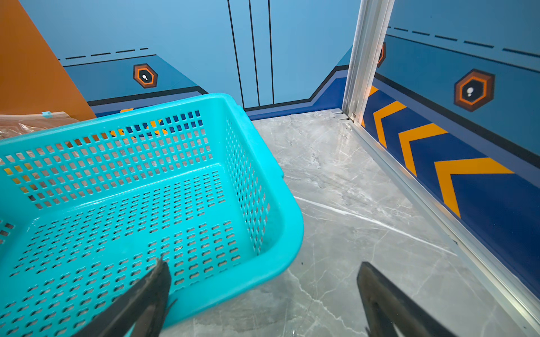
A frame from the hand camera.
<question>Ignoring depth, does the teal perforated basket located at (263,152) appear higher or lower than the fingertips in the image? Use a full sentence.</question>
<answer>In the image, the teal perforated basket located at (263,152) appears higher than the fingertips.</answer>
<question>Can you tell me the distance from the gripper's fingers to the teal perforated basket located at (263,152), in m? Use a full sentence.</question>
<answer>From the end effector fingertips to the teal perforated basket located at (263,152) it is 0.088 metres.</answer>
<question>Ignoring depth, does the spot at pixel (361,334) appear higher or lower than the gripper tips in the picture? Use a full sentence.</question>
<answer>The spot at pixel (361,334) is lower in the picture.</answer>
